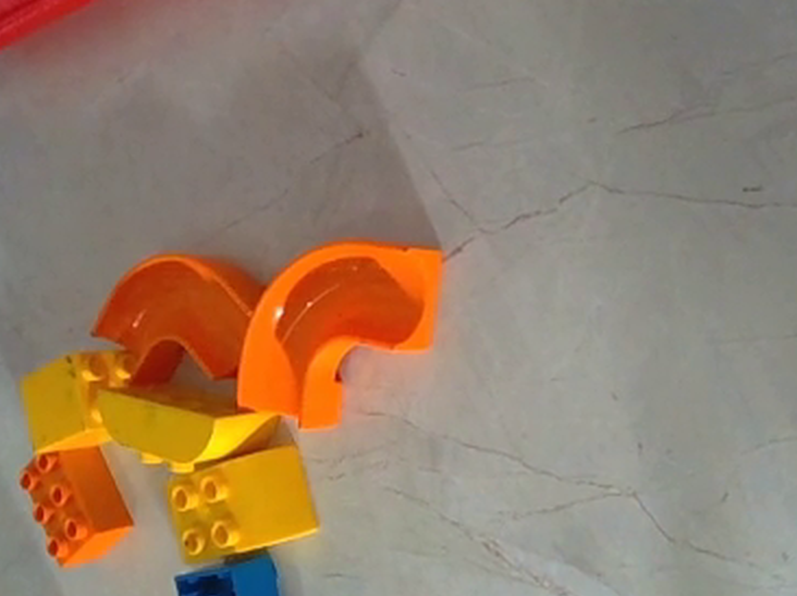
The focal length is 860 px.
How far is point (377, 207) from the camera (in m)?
0.28
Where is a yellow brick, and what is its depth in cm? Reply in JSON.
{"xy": [184, 427], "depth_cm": 29.1}
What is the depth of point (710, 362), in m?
0.22
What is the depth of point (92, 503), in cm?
35.1
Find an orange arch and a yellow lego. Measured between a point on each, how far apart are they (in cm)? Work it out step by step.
Orange arch: pixel (353, 294), depth ≈ 27.3 cm
Yellow lego: pixel (247, 503), depth ≈ 29.6 cm
Gap across the image ≈ 8.0 cm
Depth gap = 29.6 - 27.3 = 2.3 cm
Straight-line distance = √(gap across the image² + depth gap²) = √(8.0² + 2.3²) = 8.3 cm
